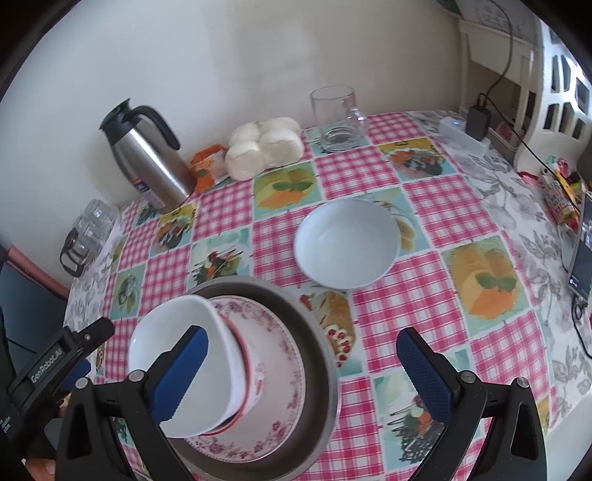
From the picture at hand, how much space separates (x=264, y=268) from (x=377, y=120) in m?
0.42

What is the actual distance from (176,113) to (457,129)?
2.093 feet

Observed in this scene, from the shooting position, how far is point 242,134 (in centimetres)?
39.2

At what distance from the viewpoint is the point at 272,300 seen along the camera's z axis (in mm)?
223

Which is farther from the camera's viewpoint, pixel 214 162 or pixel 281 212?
pixel 214 162

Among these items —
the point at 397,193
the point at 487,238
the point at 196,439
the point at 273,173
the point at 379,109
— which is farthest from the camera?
the point at 379,109

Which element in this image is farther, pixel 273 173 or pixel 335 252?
pixel 273 173

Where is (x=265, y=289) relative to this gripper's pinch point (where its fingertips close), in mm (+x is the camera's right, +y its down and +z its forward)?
(-35, -8, 97)

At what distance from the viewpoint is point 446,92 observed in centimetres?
39.6

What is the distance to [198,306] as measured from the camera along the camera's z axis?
16.3 cm

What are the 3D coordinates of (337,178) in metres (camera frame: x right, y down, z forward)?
(0.062, -0.138, 0.360)

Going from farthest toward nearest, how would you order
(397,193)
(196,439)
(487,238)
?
(397,193)
(487,238)
(196,439)

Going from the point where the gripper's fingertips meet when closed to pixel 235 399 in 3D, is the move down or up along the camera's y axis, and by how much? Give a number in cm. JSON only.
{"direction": "down", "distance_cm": 5.5}

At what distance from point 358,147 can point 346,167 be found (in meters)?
0.07

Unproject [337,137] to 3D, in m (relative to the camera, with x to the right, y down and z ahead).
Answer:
(0.070, -0.232, 0.378)

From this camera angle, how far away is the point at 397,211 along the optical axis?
30.3cm

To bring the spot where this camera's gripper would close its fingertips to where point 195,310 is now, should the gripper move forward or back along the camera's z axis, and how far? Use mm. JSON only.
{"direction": "forward", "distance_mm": 36}

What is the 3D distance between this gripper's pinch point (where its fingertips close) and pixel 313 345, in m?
0.07

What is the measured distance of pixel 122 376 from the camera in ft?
0.93

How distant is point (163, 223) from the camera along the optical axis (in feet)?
1.45

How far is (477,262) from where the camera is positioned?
23.4 centimetres

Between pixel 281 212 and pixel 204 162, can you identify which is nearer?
pixel 281 212

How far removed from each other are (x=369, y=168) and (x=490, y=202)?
8.64 inches

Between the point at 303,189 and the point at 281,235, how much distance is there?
0.09 metres

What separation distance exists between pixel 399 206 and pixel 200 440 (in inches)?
15.63

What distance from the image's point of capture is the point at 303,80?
0.40 m

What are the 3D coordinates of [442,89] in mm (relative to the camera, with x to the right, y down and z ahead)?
(387, -467, 392)
